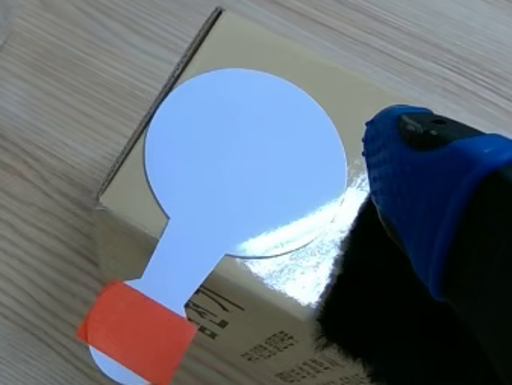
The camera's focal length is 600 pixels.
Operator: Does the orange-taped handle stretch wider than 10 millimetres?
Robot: yes
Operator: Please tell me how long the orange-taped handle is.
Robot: about 30 millimetres
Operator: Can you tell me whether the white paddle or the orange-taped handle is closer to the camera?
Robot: the orange-taped handle
